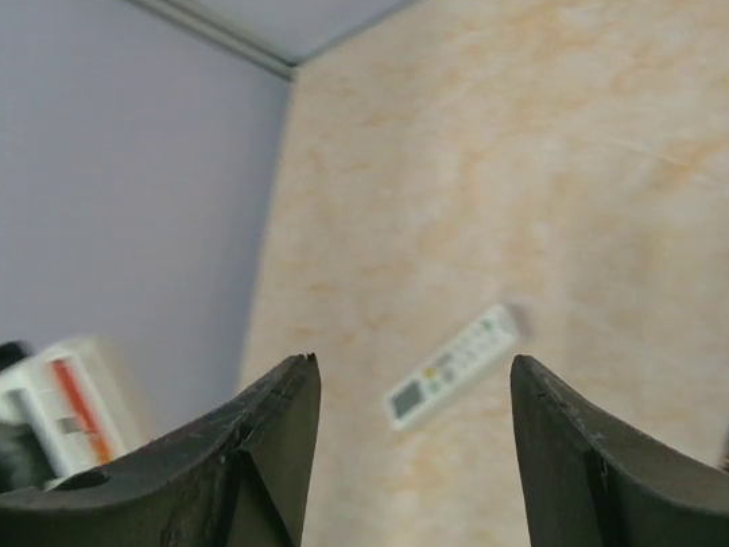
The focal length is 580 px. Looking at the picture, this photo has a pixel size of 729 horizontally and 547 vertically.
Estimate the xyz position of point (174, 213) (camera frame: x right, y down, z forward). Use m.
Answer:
(-0.248, -0.079, 0.799)

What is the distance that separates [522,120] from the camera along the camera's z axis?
0.490m

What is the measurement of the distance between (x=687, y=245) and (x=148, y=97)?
68.2 centimetres

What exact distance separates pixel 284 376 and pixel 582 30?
44.6 centimetres

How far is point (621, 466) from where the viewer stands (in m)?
0.072

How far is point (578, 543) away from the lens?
8.0cm

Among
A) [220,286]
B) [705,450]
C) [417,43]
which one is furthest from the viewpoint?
[220,286]

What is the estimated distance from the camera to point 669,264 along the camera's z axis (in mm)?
360

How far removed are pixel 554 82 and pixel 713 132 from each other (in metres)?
0.150

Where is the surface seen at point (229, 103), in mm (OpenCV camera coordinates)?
(-188, -242, 855)

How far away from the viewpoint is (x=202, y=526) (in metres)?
0.074

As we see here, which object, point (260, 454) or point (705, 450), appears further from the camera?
point (705, 450)

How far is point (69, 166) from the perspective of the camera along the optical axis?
0.727 m

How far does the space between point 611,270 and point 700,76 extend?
0.143 meters

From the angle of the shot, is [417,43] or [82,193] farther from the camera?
[82,193]

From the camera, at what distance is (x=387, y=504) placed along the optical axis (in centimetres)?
51.3

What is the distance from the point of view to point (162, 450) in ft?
0.289

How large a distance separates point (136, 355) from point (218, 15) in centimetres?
46.4

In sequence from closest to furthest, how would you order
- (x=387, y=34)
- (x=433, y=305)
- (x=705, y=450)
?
(x=705, y=450)
(x=433, y=305)
(x=387, y=34)

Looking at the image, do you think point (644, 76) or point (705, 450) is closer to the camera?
point (705, 450)

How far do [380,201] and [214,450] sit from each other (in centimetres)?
54.7

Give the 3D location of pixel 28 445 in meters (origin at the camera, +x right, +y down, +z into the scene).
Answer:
(-0.120, 0.062, 0.220)

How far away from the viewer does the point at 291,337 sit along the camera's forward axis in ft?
2.308
